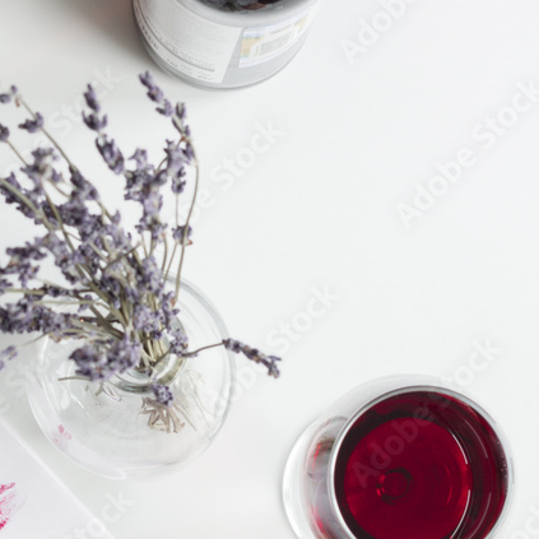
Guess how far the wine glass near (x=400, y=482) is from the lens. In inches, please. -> 19.3 in
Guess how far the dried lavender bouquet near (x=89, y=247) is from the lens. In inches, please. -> 15.7 in
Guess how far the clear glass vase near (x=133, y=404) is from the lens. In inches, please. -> 19.6 in
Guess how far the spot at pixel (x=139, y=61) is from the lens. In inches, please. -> 20.5 in
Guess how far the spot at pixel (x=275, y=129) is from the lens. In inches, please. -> 20.5 in
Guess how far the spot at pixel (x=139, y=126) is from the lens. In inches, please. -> 20.5 in
